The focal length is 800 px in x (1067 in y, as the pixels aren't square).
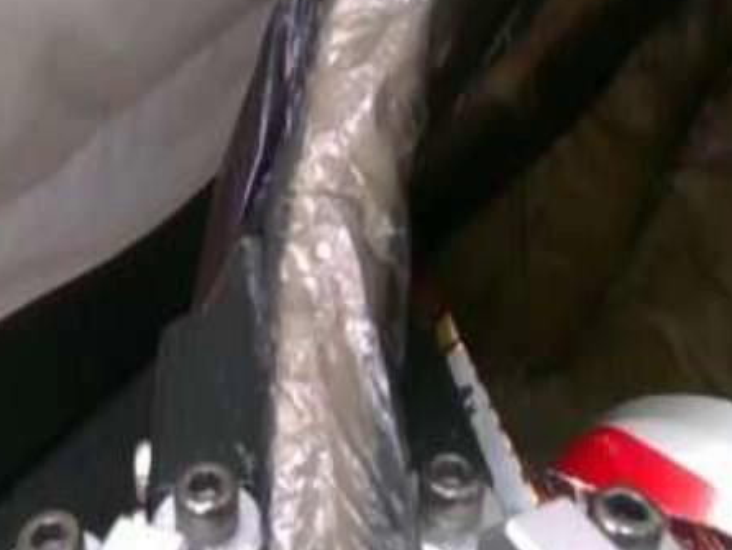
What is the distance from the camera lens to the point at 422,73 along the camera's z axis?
12.0cm

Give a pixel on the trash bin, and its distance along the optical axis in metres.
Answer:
(345, 166), 0.112 metres

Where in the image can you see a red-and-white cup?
(726, 480)

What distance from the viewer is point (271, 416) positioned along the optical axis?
0.339 feet

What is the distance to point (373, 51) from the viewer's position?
0.117 meters

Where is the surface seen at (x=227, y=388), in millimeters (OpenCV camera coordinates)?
(-20, 12, 113)

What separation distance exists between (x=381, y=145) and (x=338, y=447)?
3.3cm

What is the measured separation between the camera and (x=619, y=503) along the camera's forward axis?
0.104 meters

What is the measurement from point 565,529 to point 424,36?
57mm

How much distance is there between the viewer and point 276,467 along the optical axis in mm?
99

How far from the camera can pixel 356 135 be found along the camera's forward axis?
0.373ft

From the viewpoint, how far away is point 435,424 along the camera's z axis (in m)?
0.114

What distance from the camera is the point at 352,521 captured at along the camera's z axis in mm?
97

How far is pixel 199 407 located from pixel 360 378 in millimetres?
24

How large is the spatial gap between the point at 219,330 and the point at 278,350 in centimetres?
2.0

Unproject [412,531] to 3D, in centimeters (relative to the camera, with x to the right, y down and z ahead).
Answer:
(0.5, 2.3, 10.0)
